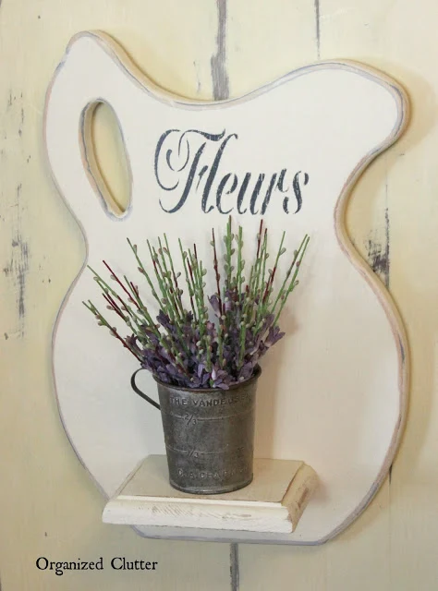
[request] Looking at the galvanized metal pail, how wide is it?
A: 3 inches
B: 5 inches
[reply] A
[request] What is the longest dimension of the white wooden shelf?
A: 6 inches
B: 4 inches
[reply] A
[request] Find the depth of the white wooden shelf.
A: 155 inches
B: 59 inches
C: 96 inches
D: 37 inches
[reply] D
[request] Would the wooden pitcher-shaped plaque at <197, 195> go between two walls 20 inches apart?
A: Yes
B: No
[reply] A
